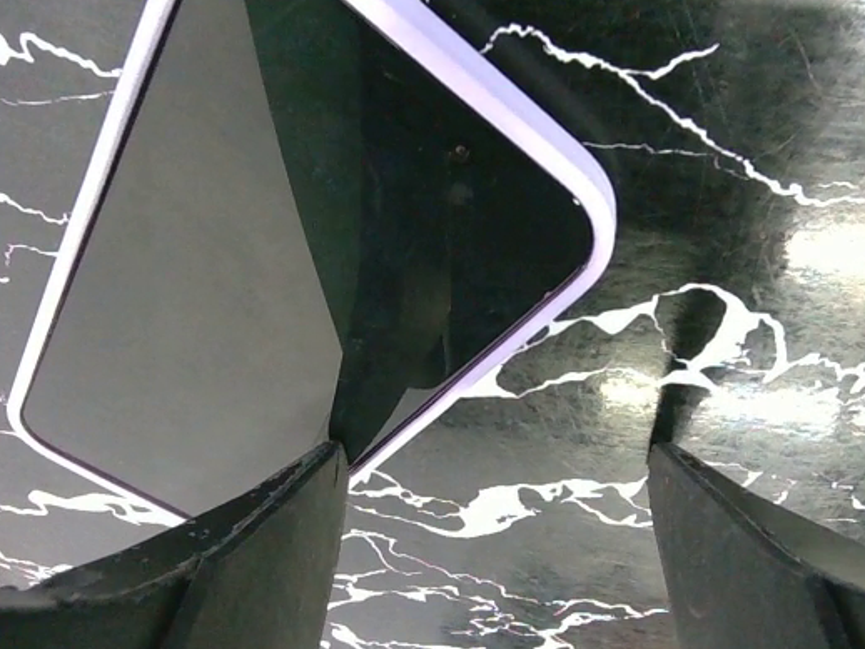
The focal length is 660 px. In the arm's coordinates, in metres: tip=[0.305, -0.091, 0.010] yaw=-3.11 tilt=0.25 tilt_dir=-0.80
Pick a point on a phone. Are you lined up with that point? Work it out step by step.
Phone: pixel (329, 219)
Spot straight below the gripper: (502, 438)
Gap right in the image ≈ -0.028 m
Gap up in the image ≈ 0.058 m
Image right, in the arm's axes = (cos(yaw), sin(yaw)) = (cos(-3.11), sin(-3.11)) = (-1.000, -0.032)
Image up, in the arm's axes = (-sin(yaw), cos(yaw)) = (0.032, -1.000)
Move = gap right × image right + gap up × image up = -0.028 × (-1.000, -0.032) + 0.058 × (0.032, -1.000) = (0.030, -0.057) m
Target = tip + move = (0.305, -0.091) + (0.030, -0.057) = (0.335, -0.148) m
Length of the move = √(0.030² + (-0.057)²) = 0.064 m
Lined up (within 0.02 m)? 0.064 ≥ 0.02, so no
